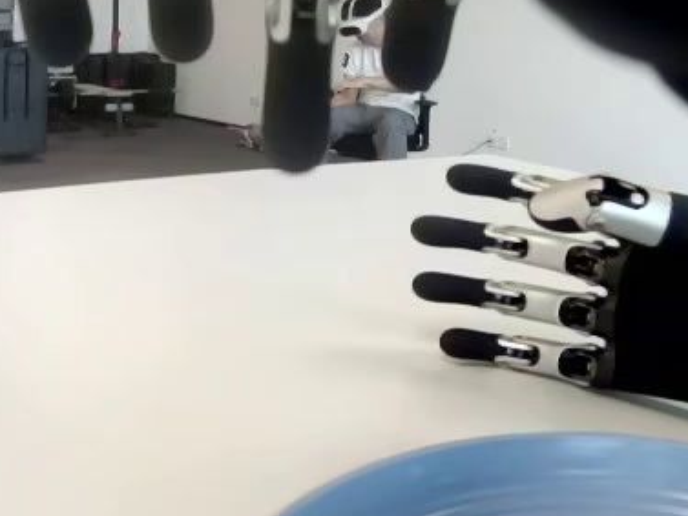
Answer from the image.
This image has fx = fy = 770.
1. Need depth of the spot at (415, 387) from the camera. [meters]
Approx. 0.257 m.
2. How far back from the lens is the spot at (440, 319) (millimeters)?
Approx. 325 mm.
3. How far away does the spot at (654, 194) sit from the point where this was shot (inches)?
Approx. 8.8 in.
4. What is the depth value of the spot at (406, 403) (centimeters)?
Approx. 24.4 cm.
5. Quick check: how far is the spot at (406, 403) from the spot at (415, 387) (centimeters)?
Approx. 1.4 cm.
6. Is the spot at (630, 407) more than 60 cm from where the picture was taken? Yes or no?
No.
